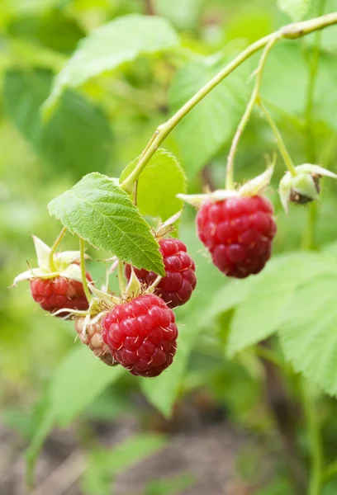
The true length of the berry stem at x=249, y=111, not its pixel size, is 40mm.
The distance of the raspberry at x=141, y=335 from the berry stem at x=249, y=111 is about 60mm.
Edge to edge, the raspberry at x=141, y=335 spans 19mm.
